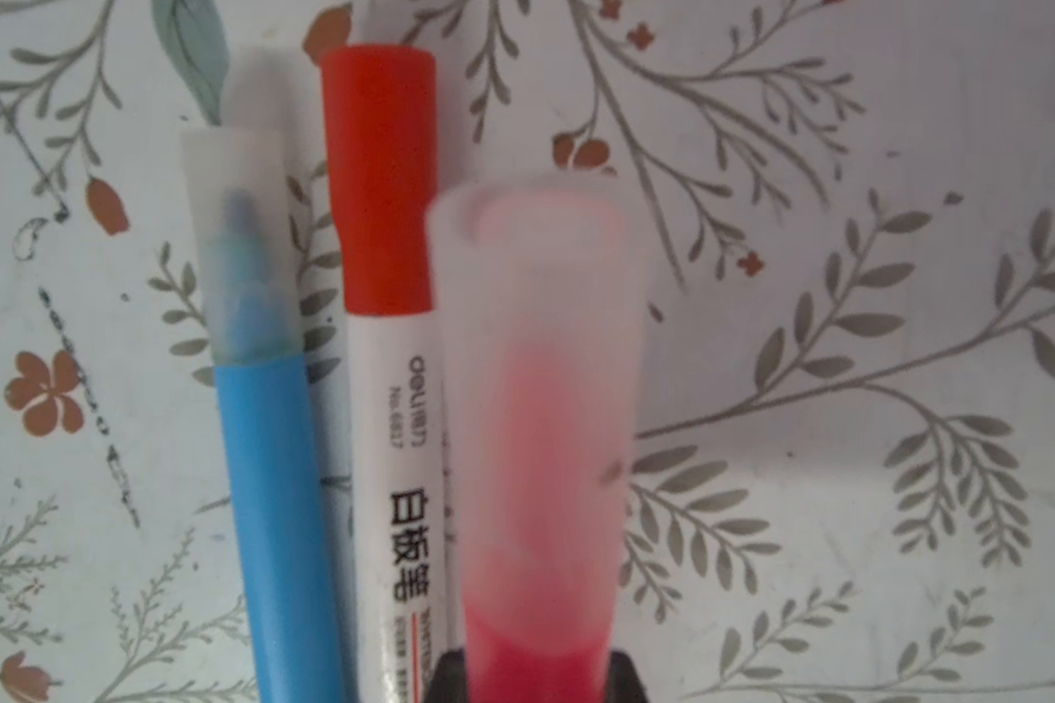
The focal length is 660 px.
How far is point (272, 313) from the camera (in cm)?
11.0
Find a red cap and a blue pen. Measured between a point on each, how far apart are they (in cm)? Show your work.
Red cap: at (377, 78), depth ≈ 9.7 cm
Blue pen: at (233, 159), depth ≈ 11.3 cm
Gap in the image plane ≈ 3.0 cm
Depth gap = 11.3 − 9.7 = 1.6 cm
Distance = √(gap in the image plane² + depth gap²) = √(3.0² + 1.6²) = 3.4 cm
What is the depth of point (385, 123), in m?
0.10
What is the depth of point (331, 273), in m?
0.12
